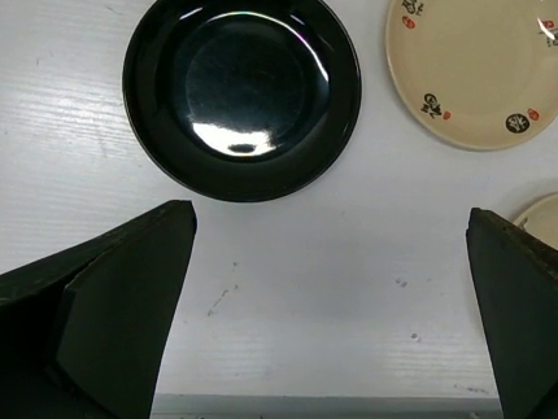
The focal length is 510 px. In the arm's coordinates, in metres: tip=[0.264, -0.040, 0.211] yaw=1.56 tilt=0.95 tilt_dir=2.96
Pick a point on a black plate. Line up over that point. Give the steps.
Black plate: pixel (242, 86)
Going straight down, the gripper lands at: (272, 197)
Gap right in the image ≈ -0.020 m
Gap up in the image ≈ 0.073 m
Image right, in the arm's axes = (cos(yaw), sin(yaw)) = (cos(1.56), sin(1.56)) = (0.011, 1.000)
Image up, in the arm's axes = (-sin(yaw), cos(yaw)) = (-1.000, 0.011)
Move = gap right × image right + gap up × image up = -0.020 × (0.011, 1.000) + 0.073 × (-1.000, 0.011) = (-0.073, -0.019) m
Goal = tip + move = (0.264, -0.040) + (-0.073, -0.019) = (0.191, -0.059) m
Length of the move = √((-0.073)² + (-0.019)²) = 0.075 m
Lined up before the move (within 0.02 m)? 0.075 ≥ 0.02, so no
